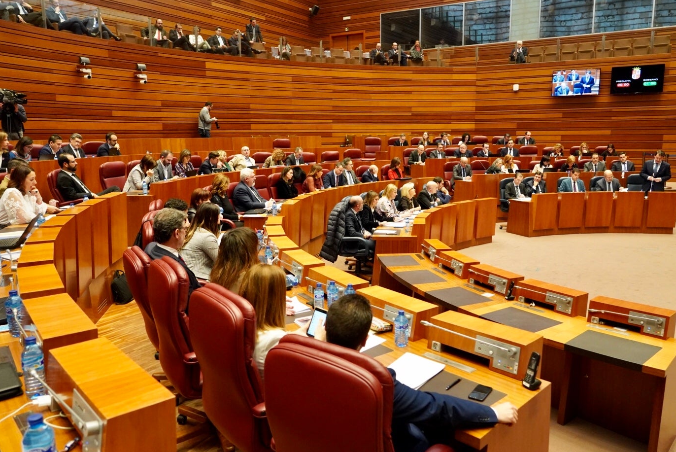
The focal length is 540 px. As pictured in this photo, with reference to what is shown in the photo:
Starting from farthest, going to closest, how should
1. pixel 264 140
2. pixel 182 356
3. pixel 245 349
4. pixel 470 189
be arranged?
1. pixel 264 140
2. pixel 470 189
3. pixel 182 356
4. pixel 245 349

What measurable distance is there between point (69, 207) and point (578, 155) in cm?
1027

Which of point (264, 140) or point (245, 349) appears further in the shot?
point (264, 140)

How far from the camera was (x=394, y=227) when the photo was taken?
5.74m

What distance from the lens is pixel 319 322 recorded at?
2.45 m

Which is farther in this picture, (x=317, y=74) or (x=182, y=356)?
(x=317, y=74)

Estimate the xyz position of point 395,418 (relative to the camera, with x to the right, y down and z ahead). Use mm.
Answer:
(168, 561, 1570)

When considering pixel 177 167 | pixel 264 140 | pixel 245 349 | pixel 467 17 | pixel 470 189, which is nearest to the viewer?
pixel 245 349

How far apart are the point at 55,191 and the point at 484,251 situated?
5.38 m

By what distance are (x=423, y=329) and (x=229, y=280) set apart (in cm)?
93

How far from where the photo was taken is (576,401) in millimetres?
2971

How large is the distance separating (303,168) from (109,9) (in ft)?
15.6

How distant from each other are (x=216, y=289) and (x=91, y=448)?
0.69 meters

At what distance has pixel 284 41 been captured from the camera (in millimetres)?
12868

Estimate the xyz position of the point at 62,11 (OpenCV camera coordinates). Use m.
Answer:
(-4.52, -3.52, 8.87)

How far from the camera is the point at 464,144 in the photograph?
439 inches

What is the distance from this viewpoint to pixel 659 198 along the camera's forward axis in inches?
336

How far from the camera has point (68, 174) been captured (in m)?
5.47

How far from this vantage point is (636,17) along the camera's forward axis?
13.6 m

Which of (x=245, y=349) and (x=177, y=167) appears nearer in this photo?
(x=245, y=349)

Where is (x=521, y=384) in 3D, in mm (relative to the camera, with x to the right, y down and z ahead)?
(678, 586, 1990)

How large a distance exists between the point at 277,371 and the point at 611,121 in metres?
14.1

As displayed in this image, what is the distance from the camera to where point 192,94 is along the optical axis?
11.0 m
